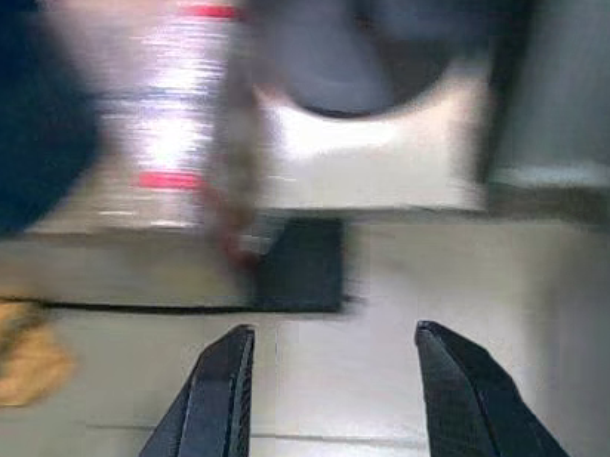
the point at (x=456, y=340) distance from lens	99 millimeters.
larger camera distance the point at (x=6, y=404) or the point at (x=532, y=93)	The point at (x=6, y=404).
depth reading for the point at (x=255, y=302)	795 millimeters.
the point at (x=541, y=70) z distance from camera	556 millimeters.
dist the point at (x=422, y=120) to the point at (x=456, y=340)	788 millimeters.
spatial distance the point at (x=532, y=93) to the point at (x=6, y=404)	736 millimeters.
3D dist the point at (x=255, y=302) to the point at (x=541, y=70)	439 millimeters.
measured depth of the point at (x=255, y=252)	794 millimeters.
